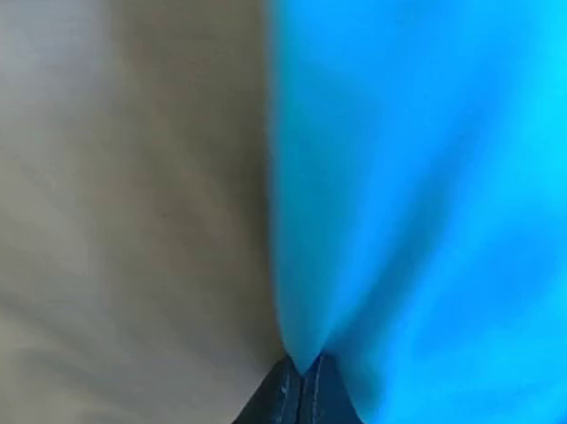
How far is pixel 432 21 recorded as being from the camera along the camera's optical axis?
0.11 meters

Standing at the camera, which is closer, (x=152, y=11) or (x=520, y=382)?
(x=152, y=11)

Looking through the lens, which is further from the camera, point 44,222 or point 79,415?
point 79,415

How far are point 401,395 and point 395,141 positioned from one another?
57 mm

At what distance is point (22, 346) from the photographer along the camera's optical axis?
13.9cm

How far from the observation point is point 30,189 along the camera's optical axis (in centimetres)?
12.3

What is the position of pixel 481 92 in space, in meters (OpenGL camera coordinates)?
(0.031, 0.019, -0.113)

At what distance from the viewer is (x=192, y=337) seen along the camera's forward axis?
14.1cm

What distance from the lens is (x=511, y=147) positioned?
118 mm

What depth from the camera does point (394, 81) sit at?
0.11 m

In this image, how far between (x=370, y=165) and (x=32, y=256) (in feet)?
0.20

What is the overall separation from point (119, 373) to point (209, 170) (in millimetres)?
49

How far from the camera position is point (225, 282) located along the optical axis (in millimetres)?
135

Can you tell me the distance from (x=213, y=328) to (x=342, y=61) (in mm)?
58

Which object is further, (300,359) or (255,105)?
(300,359)

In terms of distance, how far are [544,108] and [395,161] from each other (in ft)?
0.08

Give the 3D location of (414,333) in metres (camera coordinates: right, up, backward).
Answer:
(0.025, -0.023, -0.137)

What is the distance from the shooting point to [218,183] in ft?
0.41

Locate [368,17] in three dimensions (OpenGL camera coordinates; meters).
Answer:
(0.012, 0.028, -0.107)

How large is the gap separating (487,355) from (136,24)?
8.9 centimetres

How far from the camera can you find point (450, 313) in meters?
0.14
